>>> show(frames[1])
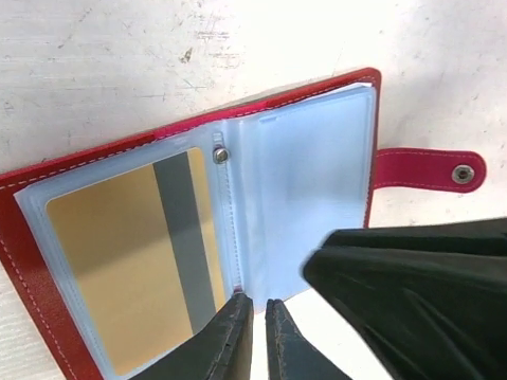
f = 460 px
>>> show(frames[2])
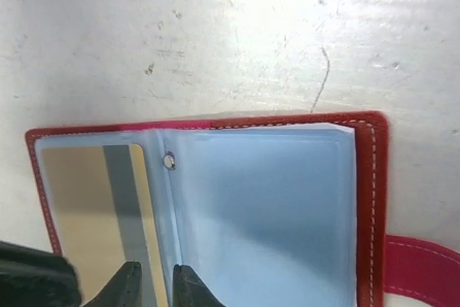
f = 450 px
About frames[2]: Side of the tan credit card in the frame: left.
